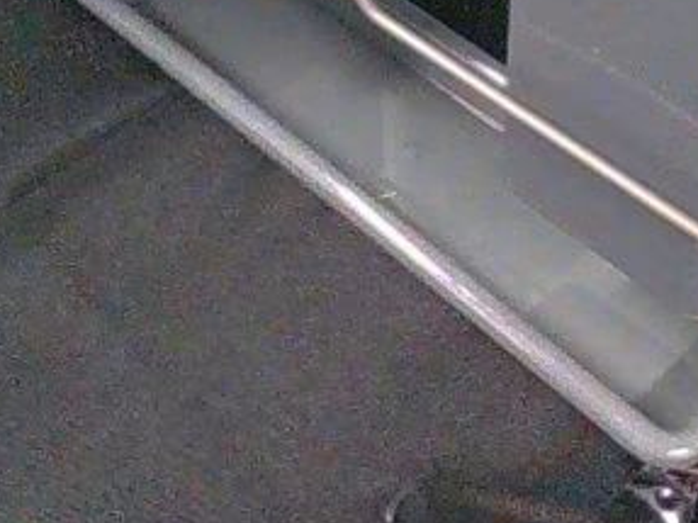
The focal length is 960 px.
* **the point at 234,434 → the point at 635,49 length (millimeters):** 129
* **the point at 514,439 → the point at 456,30 length (millimeters):** 142
* **the point at 57,229 → the point at 44,290 length (millimeters):** 18
* **camera range to the point at 635,49 (millimeters):** 158
* **lens-to-point at 234,434 distance (millimeters):** 230
* **the point at 456,30 distance from lens (millimeters):** 304
* **nearer to lens (the point at 13,1 / the point at 514,439):** point at 514,439
